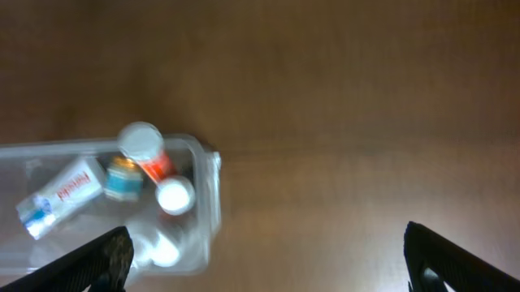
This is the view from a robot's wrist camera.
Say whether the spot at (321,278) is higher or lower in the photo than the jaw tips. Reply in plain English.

The spot at (321,278) is lower in the photo.

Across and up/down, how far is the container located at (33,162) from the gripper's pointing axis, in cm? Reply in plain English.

Aligning the claw with the container located at (33,162) in the gripper frame takes 33.0 cm to the left and 11.1 cm down.

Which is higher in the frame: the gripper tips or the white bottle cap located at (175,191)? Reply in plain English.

The white bottle cap located at (175,191) is higher in the frame.

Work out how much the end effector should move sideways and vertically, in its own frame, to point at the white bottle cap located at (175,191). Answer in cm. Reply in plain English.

In the gripper frame, pointing the fingers straight at the white bottle cap located at (175,191) calls for a shift of 7.5 cm to the left and 6.5 cm down.

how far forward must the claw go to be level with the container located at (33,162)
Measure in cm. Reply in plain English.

Ignoring sideways offset, the container located at (33,162) is ahead of the fingertips along the gripper's pointing direction by 26.3 cm.

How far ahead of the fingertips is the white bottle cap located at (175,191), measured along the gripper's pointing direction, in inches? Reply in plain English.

Along the gripper's pointing direction, the white bottle cap located at (175,191) lies ahead of the fingertips by 5.0 in.

